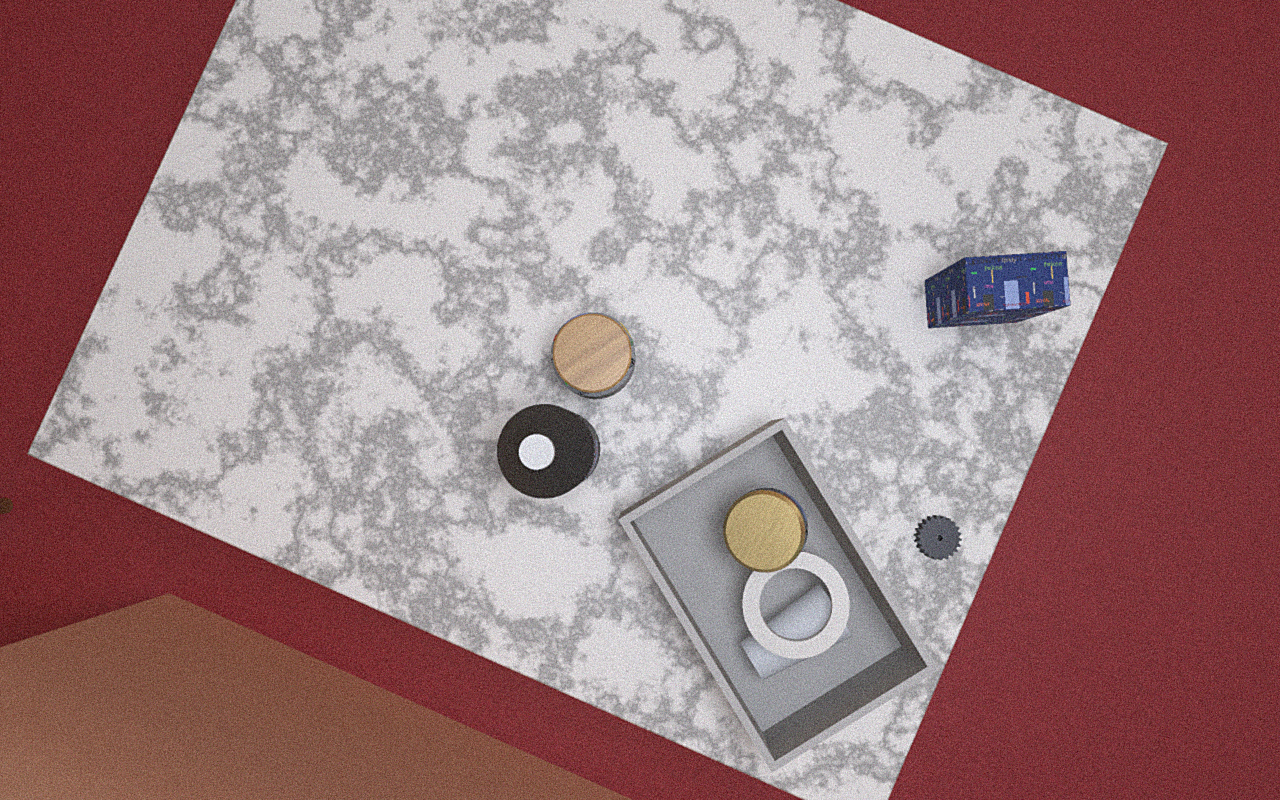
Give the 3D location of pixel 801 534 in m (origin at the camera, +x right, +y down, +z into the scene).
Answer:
(0.164, 0.136, 1.155)

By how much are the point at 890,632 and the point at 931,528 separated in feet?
0.414

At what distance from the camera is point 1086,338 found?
1.984 m

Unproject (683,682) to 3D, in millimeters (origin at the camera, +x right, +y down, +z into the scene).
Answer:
(49, 317, 1277)

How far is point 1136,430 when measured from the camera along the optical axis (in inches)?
77.88

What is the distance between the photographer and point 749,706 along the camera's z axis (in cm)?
127.3

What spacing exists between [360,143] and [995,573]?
50.90 inches

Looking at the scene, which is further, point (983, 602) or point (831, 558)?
point (983, 602)

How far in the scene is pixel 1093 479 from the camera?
197.5cm

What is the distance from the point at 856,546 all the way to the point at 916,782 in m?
0.975

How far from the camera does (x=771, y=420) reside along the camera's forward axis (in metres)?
1.279

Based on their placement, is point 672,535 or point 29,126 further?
point 29,126

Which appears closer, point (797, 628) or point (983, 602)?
point (797, 628)

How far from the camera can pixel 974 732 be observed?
195.9cm

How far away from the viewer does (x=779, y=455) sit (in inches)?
50.54

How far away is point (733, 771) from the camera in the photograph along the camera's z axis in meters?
1.957

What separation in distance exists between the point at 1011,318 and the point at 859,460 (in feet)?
0.742
